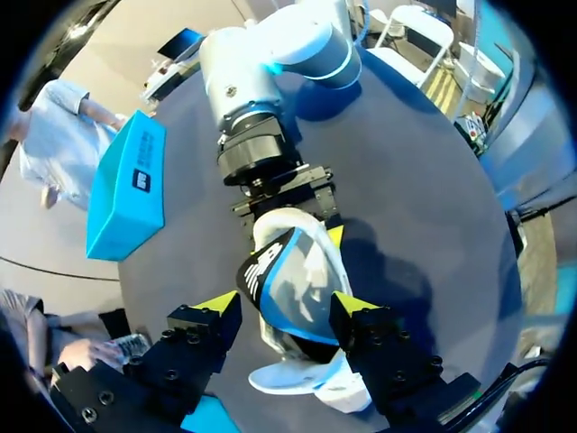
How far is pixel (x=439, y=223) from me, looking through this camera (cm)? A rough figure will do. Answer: approximately 21 centimetres
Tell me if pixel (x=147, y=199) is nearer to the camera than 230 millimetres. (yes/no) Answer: no
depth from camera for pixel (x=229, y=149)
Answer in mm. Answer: approximately 160 millimetres
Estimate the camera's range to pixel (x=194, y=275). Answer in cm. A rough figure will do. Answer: approximately 32 centimetres
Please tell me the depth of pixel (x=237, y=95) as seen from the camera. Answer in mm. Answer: approximately 183 millimetres
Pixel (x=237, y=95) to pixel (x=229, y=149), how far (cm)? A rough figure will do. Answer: approximately 9 centimetres
